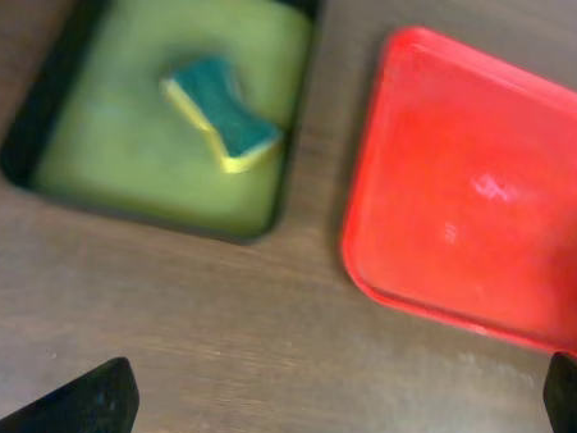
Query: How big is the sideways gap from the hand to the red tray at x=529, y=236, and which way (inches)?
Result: 7.2 inches right
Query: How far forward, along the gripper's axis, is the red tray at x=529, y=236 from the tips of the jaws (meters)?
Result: 0.295 meters
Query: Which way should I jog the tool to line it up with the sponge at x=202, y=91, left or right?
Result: Left
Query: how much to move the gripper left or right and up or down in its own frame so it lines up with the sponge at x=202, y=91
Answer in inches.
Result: 4.5 inches left, then 1.1 inches up
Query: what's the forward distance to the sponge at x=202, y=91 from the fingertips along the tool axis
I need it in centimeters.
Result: 27.5 centimeters
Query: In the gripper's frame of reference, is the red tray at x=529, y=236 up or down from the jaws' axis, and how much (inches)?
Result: 4.4 inches down
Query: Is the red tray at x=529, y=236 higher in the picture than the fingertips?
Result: Yes
